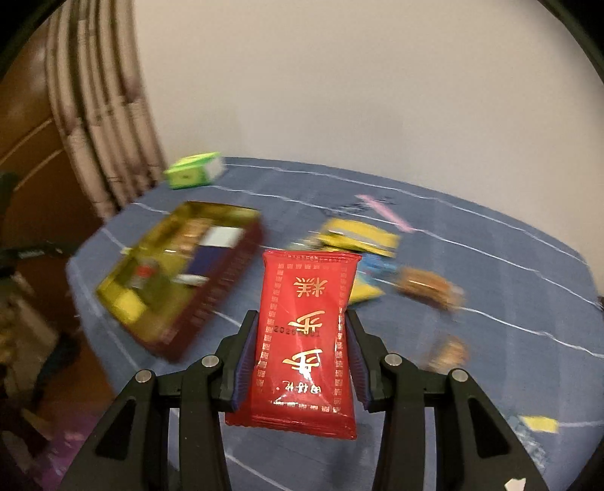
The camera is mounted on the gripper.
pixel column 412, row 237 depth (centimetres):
33.4
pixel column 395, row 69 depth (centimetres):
31.5
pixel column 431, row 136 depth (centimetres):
37.0
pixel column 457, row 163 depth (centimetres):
37.1
